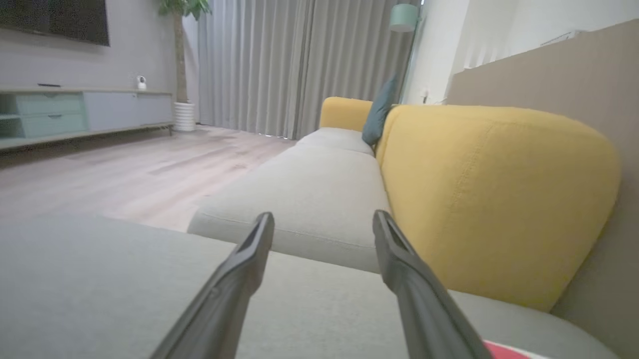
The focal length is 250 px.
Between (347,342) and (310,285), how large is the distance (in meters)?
0.106

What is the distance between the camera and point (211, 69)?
3609 mm

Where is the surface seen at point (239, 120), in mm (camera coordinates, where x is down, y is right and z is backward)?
(-1229, -1249, -3808)

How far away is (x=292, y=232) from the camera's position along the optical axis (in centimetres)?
59.9

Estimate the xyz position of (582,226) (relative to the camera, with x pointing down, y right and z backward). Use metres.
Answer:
(0.048, 0.472, -0.422)

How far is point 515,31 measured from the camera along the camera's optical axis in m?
1.317

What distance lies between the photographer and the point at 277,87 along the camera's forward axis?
11.670ft

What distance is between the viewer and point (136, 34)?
250.4 cm

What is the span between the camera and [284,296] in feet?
1.119

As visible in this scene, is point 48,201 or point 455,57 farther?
point 455,57

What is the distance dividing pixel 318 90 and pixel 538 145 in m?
3.445

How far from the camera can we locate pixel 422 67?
233.5 cm

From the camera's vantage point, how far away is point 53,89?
1.621 m

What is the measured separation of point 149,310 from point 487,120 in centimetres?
60.7

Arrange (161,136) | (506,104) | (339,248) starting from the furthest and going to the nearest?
1. (161,136)
2. (506,104)
3. (339,248)

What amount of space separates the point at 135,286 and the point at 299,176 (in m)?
0.633

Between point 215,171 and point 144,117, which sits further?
point 144,117

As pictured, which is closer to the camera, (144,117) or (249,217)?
(249,217)

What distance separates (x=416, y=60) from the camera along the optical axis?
2.725 metres

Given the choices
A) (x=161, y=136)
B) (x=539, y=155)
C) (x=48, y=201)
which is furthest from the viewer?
(x=161, y=136)

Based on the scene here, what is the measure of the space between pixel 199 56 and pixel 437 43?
3.280m

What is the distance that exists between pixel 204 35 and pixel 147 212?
337.6cm

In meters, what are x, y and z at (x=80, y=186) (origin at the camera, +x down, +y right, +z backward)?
(-0.079, -1.416, -1.405)
